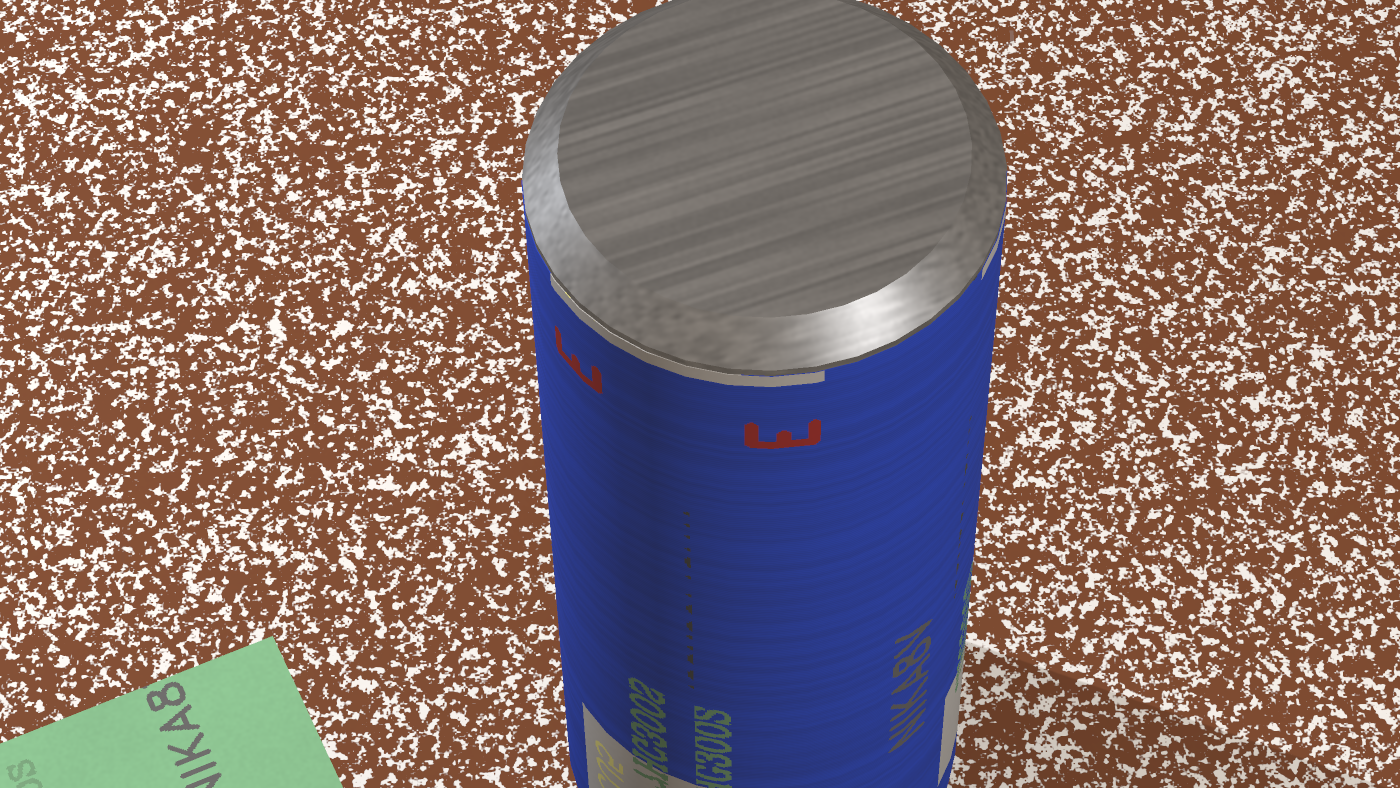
For point (x=938, y=477) versus point (x=1011, y=149), closer to the camera is point (x=938, y=477).
The scene depth at the can near (x=763, y=391) is 397 mm.
The camera sees point (x=679, y=580) at a depth of 433 mm.
The z-distance from the camera to point (x=553, y=239) is 402 mm.
distance from the can near (x=763, y=391) to point (x=553, y=239) is roughly 28 mm
The direct distance between point (x=679, y=580) and point (x=938, y=477) works out to 32 mm.
The photo places point (x=714, y=261) at a depth of 397 mm.
